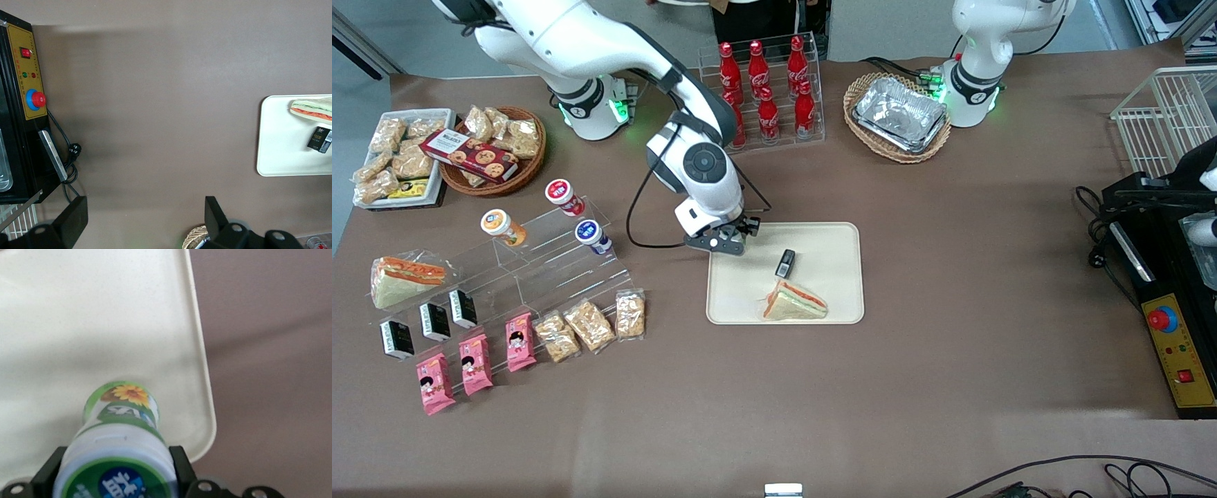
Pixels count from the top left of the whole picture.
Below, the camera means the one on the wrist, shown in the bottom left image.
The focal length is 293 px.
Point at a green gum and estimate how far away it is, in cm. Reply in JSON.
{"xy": [117, 466], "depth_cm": 11.4}
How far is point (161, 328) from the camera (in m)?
0.235
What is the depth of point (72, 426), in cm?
25.1
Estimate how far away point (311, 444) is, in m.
0.265
